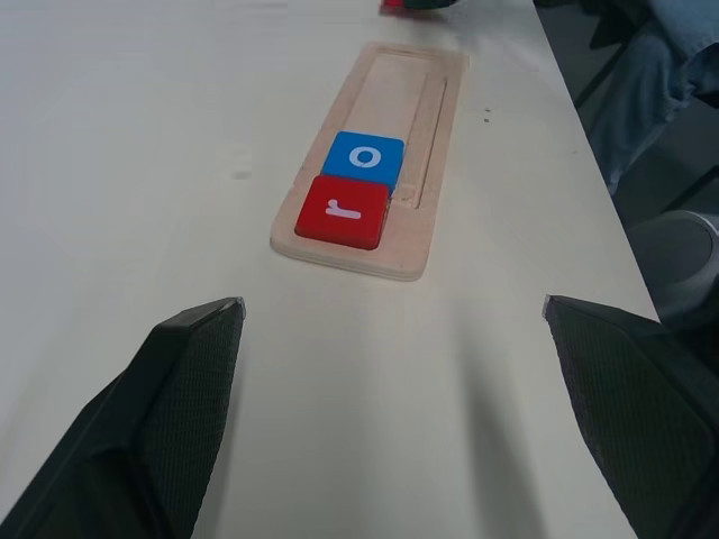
From the viewpoint of this shot, is the spot at pixel (x=398, y=358) under 10 cm away?
nope
What's the camera depth reading for the spot at pixel (x=613, y=173)? I need it in cm. Reply in plain English.
In camera coordinates, the spot at pixel (x=613, y=173) has a depth of 101.1 cm.
does the spot at pixel (x=233, y=363) sit closer to the lens than the spot at pixel (x=406, y=110) does
yep
What's nearer the camera in this picture, the spot at pixel (x=407, y=211) or the spot at pixel (x=426, y=499)? Reply in plain English.
The nearer to the camera, of the spot at pixel (x=407, y=211) and the spot at pixel (x=426, y=499), is the spot at pixel (x=426, y=499).
The spot at pixel (x=613, y=173) and the spot at pixel (x=233, y=363): distance? I need it in cm. Reply in plain English.
In the real scene, the spot at pixel (x=613, y=173) and the spot at pixel (x=233, y=363) are separated by 112.6 cm, point to point.
Taking depth into account, what's the distance between the spot at pixel (x=426, y=499) and the spot at pixel (x=371, y=33)? I need it in cm. Reply in plain English.
The estimated distance from the spot at pixel (x=371, y=33) to the spot at pixel (x=426, y=499) is 28.4 cm.
How far into the scene is the spot at pixel (x=371, y=33), counting from the camera? I need it in cm. Reply in plain English.
The camera is separated from the spot at pixel (x=371, y=33) by 29.7 cm.
